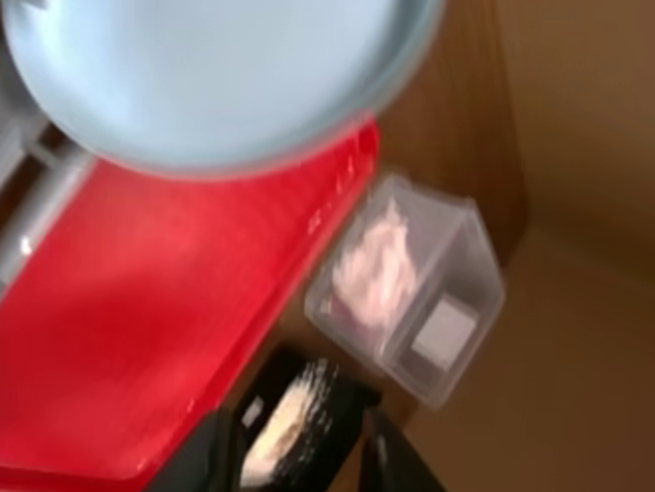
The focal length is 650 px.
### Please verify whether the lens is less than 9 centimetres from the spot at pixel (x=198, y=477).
yes

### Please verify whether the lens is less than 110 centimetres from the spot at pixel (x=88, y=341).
yes

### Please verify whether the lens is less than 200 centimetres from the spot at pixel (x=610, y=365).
yes

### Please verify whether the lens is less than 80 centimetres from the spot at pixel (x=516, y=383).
no

